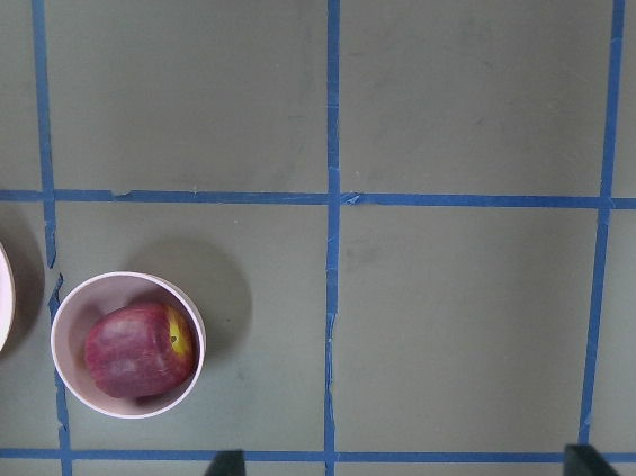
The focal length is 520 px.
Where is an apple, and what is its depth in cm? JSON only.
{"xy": [132, 348], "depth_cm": 39.0}
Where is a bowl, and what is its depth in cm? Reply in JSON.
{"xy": [69, 384], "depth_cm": 41.1}
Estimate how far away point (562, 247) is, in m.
0.455
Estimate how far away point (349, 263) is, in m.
0.454
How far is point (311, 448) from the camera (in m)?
0.481
